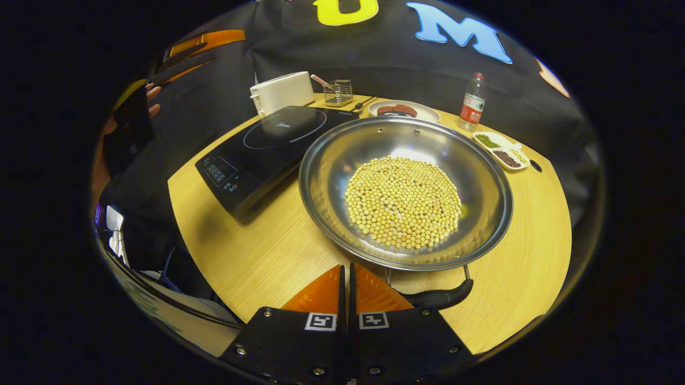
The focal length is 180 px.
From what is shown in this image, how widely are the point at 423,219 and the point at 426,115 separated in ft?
1.348

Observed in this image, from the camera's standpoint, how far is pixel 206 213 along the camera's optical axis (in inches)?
9.91

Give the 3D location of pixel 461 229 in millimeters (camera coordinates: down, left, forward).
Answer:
(49, -153, 183)

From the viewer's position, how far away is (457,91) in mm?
384

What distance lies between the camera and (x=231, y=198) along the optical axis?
20.5 cm

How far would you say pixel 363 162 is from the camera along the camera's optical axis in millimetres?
278

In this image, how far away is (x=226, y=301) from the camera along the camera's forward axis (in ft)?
0.495

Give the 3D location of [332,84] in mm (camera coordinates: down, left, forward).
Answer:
(-430, 40, 467)

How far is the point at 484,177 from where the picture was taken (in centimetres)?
19.8

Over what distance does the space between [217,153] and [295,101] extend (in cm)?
36.3

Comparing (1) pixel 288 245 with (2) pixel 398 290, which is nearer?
(2) pixel 398 290

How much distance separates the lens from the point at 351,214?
223 mm

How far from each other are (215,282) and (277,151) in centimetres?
26.2

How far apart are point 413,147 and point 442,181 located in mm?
88

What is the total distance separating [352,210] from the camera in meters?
0.226

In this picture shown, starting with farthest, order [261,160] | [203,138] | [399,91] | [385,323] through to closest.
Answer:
1. [203,138]
2. [399,91]
3. [261,160]
4. [385,323]

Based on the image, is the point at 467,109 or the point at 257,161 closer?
the point at 257,161

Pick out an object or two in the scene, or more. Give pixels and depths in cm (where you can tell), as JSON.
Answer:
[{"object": "black glass induction cooktop", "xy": [263, 147]}, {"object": "white toaster", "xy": [281, 92], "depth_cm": 43.3}, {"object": "clear plastic water bottle", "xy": [472, 104]}, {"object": "round pale wooden table", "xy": [256, 251], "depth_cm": 20.4}]
